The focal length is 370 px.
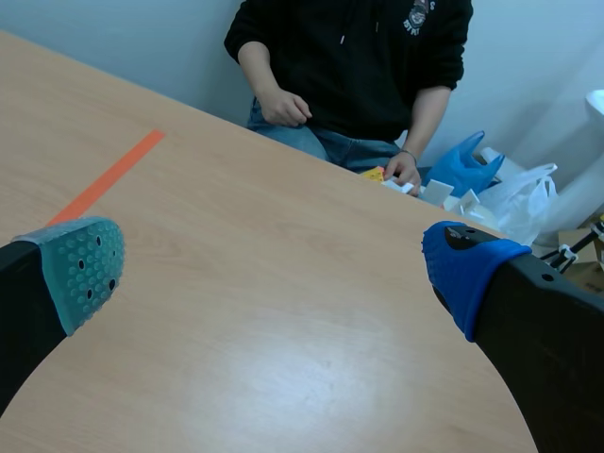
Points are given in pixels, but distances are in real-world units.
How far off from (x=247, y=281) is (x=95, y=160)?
0.845 feet

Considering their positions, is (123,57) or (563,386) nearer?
(563,386)

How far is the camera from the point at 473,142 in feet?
5.75

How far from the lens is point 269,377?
1.152ft

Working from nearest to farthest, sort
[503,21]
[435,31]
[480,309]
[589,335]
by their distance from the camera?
[589,335] → [480,309] → [435,31] → [503,21]

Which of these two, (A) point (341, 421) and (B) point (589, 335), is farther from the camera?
(A) point (341, 421)

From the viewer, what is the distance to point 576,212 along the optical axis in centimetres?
190.1

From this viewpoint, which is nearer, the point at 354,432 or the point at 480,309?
the point at 480,309

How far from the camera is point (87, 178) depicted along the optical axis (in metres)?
0.45

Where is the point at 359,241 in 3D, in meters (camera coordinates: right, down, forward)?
(0.071, 0.023, 0.515)

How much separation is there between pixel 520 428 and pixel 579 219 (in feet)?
6.50

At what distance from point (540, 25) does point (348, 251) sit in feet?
5.62

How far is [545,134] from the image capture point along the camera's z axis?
6.960ft

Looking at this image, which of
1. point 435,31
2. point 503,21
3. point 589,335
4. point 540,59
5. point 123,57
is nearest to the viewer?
point 589,335

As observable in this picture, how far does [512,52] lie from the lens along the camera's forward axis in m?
1.66

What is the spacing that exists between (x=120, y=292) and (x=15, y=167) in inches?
8.50

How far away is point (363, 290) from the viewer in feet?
1.50

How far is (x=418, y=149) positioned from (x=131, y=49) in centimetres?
78.7

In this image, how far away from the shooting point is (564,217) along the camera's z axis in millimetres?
1924

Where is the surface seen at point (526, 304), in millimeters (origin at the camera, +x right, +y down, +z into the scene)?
(47, 17, 79)

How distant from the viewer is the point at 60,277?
0.09m

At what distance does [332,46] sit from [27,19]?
722mm

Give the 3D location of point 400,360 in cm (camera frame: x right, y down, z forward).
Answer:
(10.2, 15.0, 40.6)
